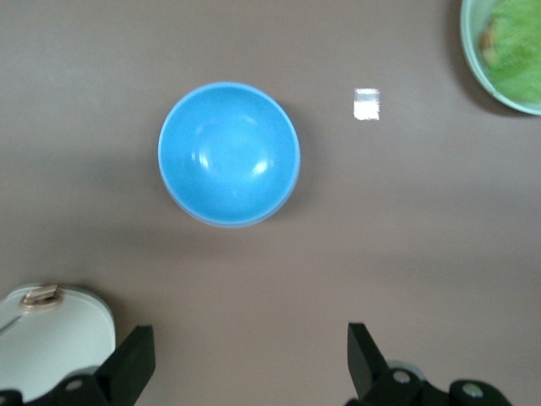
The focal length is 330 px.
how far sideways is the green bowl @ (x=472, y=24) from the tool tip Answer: Right: 20.3 cm.
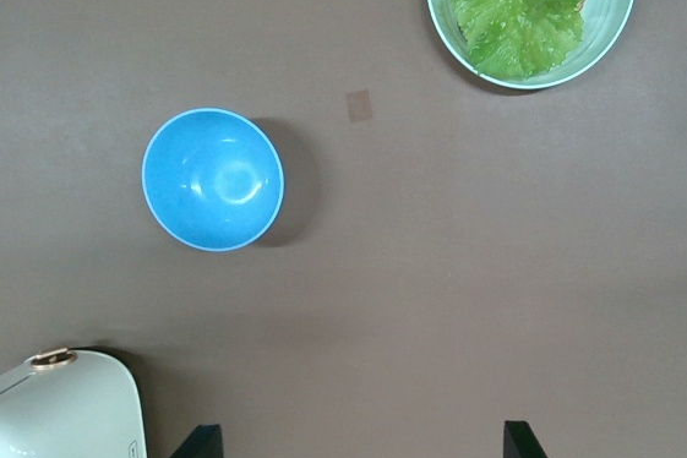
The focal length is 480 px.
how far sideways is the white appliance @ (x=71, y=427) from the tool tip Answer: Left: 28.6 cm.
